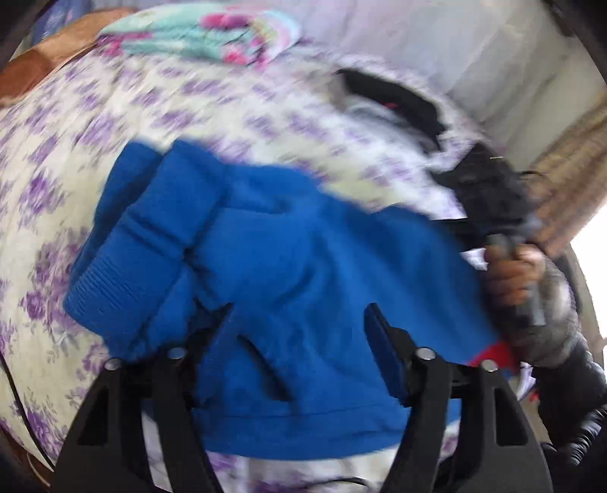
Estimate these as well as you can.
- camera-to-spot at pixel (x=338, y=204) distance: 17.9 cm
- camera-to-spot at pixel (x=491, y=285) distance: 19.4 cm
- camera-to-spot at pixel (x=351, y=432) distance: 10.0 cm
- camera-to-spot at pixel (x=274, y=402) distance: 9.8 cm
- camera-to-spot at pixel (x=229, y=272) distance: 10.4 cm
